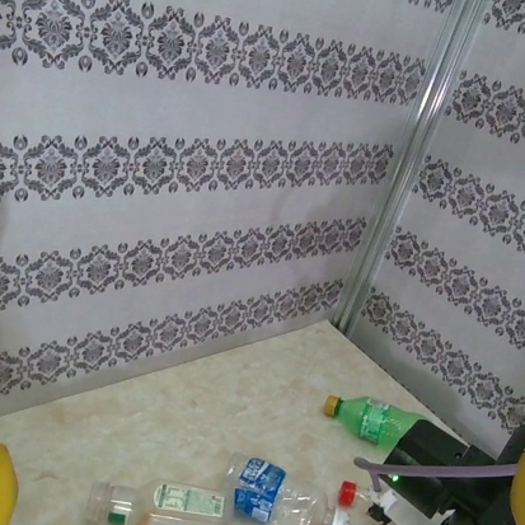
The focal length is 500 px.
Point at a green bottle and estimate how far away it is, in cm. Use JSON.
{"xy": [383, 420], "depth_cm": 73.2}
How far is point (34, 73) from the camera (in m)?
0.459
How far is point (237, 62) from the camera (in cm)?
57.8
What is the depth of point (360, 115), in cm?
74.7
